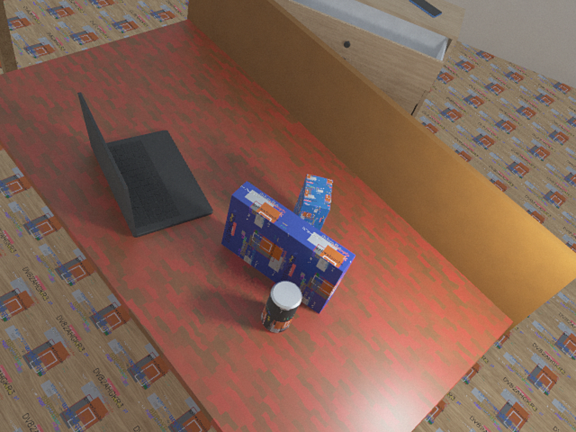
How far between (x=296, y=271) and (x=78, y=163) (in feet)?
2.04

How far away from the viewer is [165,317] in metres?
1.16

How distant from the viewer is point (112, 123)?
1.46m

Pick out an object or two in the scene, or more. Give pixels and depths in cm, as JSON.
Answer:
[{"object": "box", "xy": [284, 246], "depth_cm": 116.1}, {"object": "can", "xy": [281, 306], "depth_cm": 110.2}, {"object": "laptop", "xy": [148, 178], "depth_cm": 136.0}]

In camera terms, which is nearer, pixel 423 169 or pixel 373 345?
pixel 373 345

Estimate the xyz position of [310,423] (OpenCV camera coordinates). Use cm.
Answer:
(4.5, 41.9, 109.3)

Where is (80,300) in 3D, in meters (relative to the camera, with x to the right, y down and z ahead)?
(-0.812, 0.329, 2.115)

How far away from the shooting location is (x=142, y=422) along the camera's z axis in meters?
1.90

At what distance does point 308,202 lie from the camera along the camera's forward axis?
3.964 feet

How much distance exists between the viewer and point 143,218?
50.60 inches

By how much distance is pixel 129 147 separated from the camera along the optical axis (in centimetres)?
140.8

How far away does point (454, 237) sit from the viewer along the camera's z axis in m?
1.38

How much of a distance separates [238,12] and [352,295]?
0.91 metres

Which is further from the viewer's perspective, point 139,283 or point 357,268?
point 357,268

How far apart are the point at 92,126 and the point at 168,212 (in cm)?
26.4

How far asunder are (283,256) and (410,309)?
359 millimetres

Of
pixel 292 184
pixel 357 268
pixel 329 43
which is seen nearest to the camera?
pixel 357 268

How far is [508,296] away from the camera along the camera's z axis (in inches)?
52.51
